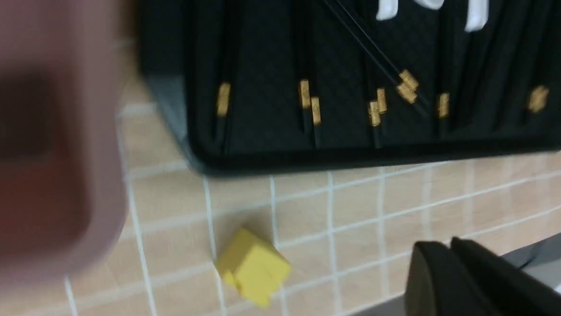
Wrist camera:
From the viewpoint of this photo, the point at (6,161) is 25.1 cm away.
The point at (461,269) appears at a camera distance of 9.8 cm.
Of the point at (127,298) and the point at (75,264), the one farther from the camera is the point at (127,298).
The point at (202,306) and the yellow cube at pixel (253,268) are 5.7 cm apart.
The estimated depth of the yellow cube at pixel (253,268) from the camera is 29.3 cm.
Going straight from the point at (430,304) to the point at (75,264) covers 15.7 cm.
